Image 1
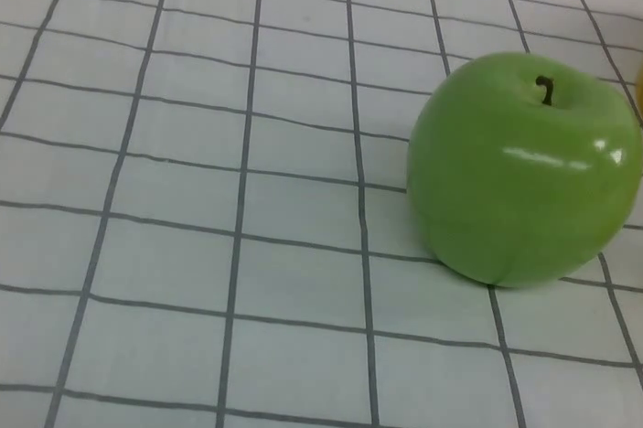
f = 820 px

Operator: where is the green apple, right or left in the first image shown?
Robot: right
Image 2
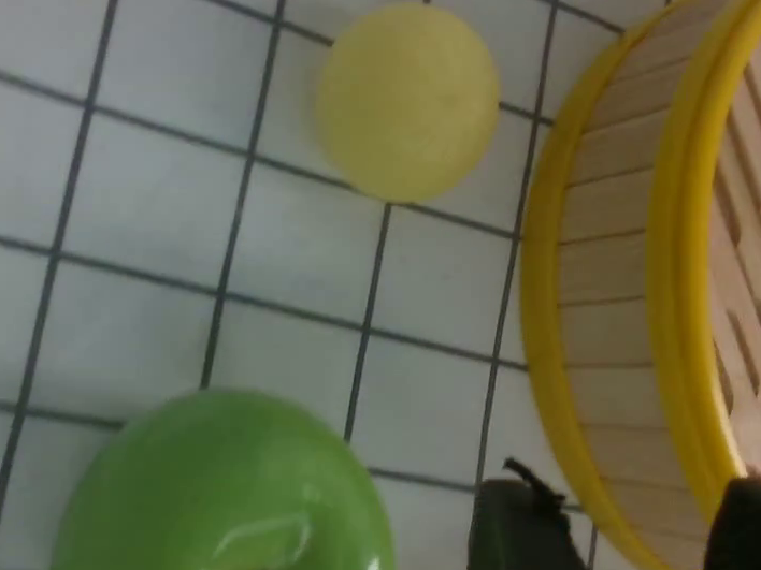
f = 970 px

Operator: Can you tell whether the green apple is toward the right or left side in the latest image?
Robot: left
